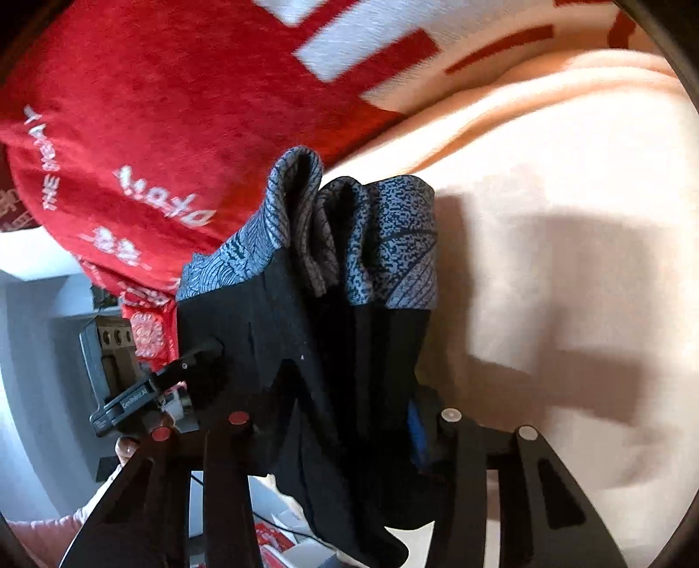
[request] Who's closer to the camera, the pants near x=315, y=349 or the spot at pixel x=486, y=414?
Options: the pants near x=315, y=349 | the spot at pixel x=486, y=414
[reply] the pants near x=315, y=349
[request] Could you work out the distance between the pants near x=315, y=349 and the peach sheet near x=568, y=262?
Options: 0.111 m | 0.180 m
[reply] 0.111 m
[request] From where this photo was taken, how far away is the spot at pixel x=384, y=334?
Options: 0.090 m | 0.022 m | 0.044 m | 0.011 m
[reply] 0.090 m
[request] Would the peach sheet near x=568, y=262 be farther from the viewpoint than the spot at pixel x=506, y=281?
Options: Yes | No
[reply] No
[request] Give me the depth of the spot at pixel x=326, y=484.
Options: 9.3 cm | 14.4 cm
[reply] 9.3 cm
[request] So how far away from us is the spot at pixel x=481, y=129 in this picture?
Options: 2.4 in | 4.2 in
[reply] 4.2 in
